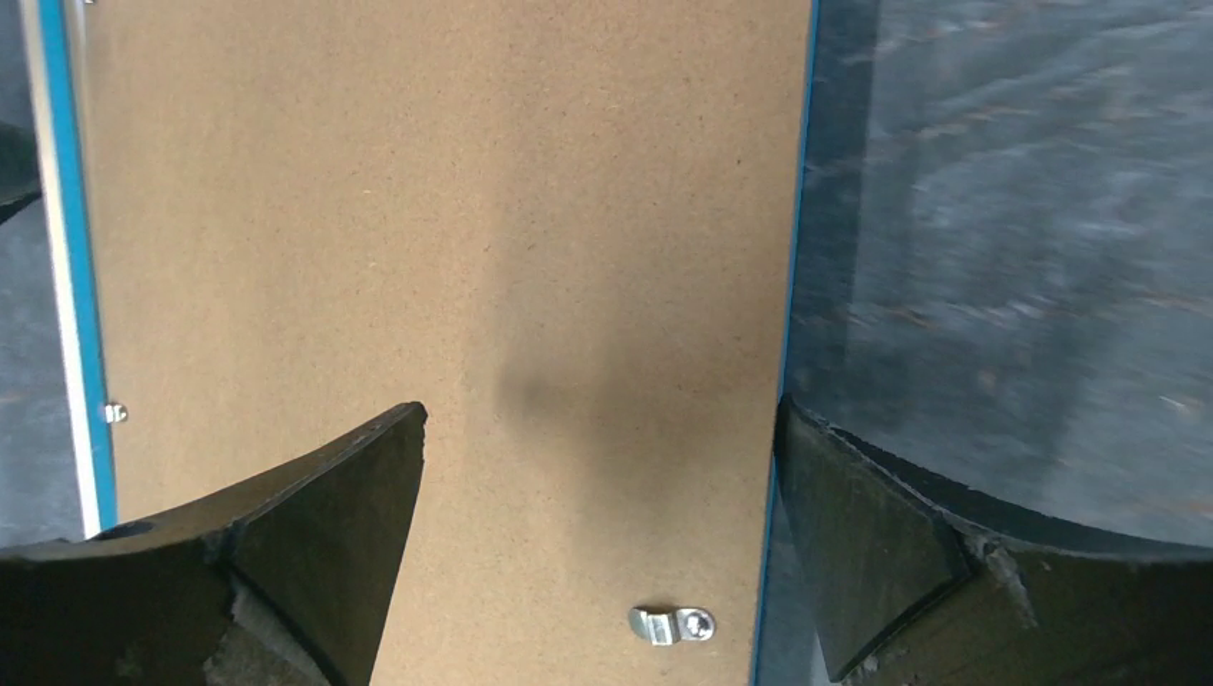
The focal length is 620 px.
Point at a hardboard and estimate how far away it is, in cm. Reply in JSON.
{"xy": [444, 200], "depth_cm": 18.7}
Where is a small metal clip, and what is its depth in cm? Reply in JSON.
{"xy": [667, 628], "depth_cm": 17.4}
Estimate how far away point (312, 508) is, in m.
0.091
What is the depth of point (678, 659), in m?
0.175
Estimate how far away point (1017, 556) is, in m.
0.061
